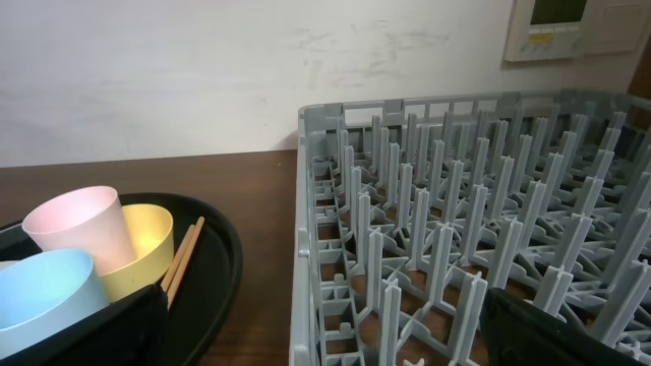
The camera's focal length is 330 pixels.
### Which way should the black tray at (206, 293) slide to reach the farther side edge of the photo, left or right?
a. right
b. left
a

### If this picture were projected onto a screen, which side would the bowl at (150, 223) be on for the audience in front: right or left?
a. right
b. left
b

